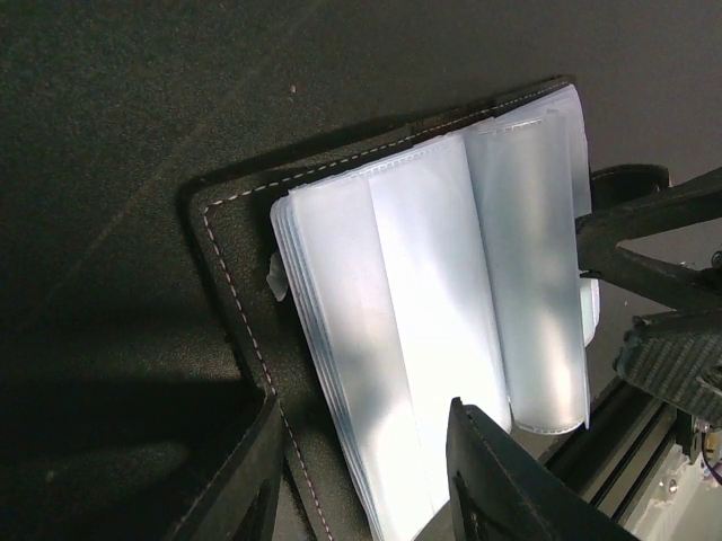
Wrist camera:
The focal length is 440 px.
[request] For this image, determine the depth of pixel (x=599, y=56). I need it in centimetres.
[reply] approx. 18.5 centimetres
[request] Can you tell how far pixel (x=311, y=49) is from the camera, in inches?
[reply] approx. 3.8 inches
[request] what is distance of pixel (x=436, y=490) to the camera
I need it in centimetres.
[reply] approx. 12.2 centimetres
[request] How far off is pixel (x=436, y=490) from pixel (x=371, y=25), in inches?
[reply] approx. 4.8 inches
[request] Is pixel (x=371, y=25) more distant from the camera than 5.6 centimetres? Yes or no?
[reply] yes
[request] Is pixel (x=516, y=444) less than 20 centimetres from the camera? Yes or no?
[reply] yes
